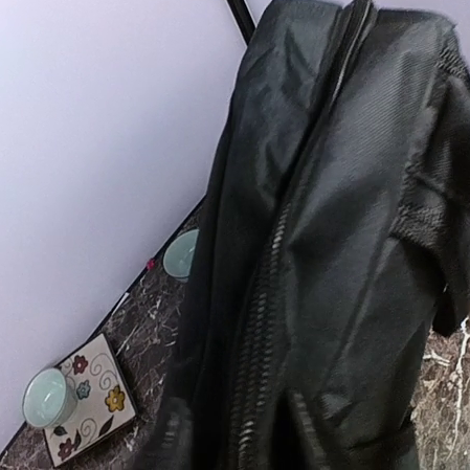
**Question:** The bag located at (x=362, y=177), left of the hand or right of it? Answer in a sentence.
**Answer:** Relative to the gripper, the bag located at (x=362, y=177) is on the right.

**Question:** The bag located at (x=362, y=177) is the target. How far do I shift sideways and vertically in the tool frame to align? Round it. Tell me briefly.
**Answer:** It's 2 inches right and 2 inches up.

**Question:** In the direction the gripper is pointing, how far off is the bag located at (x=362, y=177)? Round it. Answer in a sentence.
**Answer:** Along the tool axis, the bag located at (x=362, y=177) sits beyond the tool tip by 2 inches.

